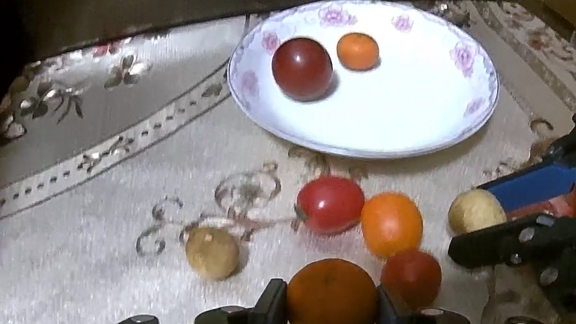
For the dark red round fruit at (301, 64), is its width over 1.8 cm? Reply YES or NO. YES
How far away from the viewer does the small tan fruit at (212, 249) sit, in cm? 18.6 cm
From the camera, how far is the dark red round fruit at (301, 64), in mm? 254 mm
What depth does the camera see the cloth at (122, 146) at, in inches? 10.0 in
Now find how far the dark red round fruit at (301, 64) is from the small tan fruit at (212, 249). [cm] 13.3 cm
